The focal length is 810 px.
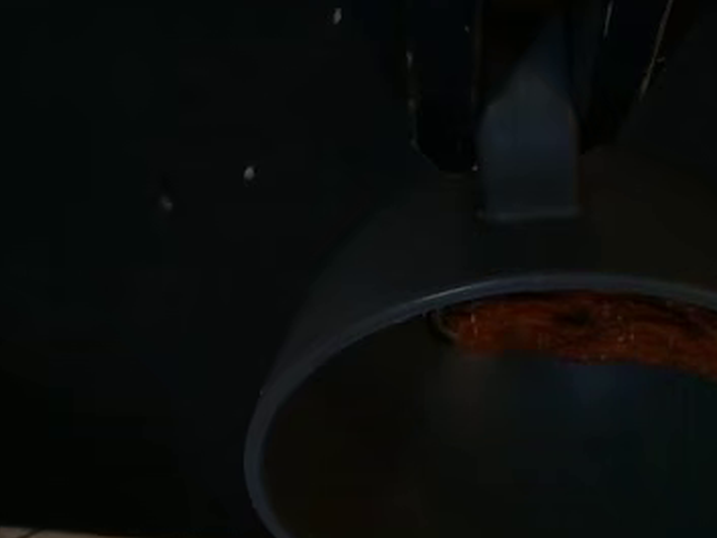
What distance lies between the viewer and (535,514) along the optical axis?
15.6cm

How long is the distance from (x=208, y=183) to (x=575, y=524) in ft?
1.626

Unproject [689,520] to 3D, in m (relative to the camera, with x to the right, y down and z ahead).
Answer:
(0.058, 0.045, 0.137)

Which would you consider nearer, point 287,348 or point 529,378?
point 287,348

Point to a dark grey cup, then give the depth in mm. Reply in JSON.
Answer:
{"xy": [559, 449], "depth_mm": 160}

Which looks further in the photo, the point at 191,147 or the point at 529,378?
the point at 191,147

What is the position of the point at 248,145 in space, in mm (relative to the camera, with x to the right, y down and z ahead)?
(-81, -92, 602)

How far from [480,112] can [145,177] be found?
0.558m

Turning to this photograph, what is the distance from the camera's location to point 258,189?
607 mm

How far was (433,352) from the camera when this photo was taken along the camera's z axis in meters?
0.164

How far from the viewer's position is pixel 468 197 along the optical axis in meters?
0.098

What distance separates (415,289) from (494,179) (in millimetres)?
15

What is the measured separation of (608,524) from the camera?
0.149 meters

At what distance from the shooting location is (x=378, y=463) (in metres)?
0.152

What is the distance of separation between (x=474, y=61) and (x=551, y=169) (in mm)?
15

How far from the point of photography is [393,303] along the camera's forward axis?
3.40 inches

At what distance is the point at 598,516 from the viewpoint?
150mm
